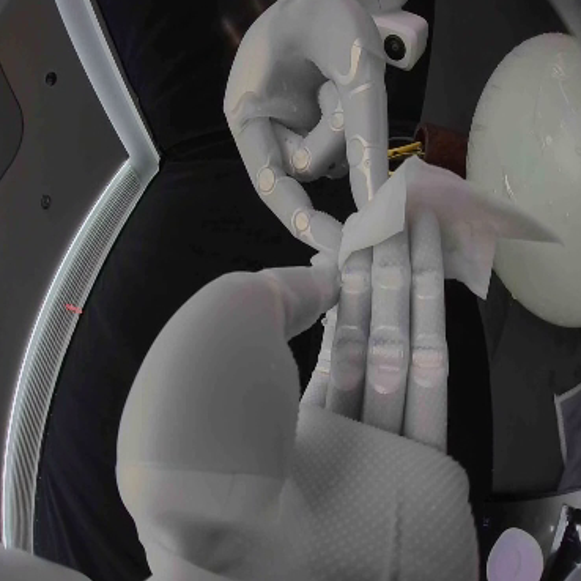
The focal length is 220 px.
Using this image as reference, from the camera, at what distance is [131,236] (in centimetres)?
106.1

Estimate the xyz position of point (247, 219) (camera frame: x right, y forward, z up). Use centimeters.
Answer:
(-17.9, 88.5, 24.3)

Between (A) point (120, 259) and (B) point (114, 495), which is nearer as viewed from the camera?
(B) point (114, 495)

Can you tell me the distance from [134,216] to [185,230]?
1.825ft

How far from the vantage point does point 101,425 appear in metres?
0.620

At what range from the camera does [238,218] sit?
0.901 m

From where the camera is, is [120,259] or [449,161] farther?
[120,259]

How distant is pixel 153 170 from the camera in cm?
128.1

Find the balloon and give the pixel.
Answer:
(556, 183)

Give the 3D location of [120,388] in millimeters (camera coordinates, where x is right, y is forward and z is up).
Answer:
(-703, 677, -313)

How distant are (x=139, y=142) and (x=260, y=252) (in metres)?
1.184

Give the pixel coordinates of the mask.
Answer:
(444,230)

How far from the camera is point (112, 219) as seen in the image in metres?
1.058

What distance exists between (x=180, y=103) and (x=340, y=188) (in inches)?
41.86

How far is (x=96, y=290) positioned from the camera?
95.0cm

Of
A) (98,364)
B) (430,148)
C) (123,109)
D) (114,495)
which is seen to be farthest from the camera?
(123,109)

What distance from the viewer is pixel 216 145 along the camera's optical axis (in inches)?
46.61

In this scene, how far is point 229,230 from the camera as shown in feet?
2.889

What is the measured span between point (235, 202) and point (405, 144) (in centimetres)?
76.8
